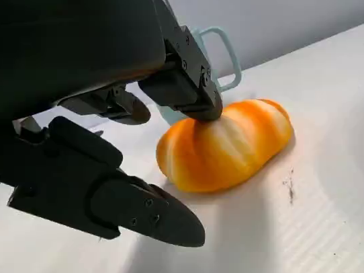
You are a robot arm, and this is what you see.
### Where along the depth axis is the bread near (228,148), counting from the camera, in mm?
169mm

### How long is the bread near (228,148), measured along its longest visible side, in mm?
100mm

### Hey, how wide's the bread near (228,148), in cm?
4.4cm

